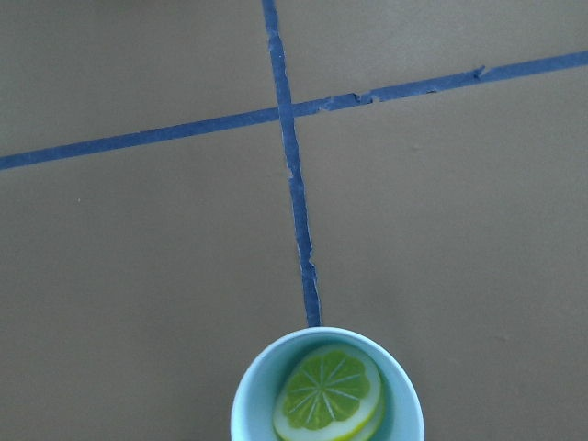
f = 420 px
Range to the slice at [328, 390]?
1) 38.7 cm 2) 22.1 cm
2) 22.1 cm

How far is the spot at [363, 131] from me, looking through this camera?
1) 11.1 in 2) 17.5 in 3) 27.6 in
1) 11.1 in

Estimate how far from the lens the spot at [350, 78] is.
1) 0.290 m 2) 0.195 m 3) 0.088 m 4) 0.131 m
1) 0.290 m

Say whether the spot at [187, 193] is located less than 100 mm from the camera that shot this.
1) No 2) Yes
1) No

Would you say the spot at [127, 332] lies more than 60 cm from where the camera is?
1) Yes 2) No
2) No

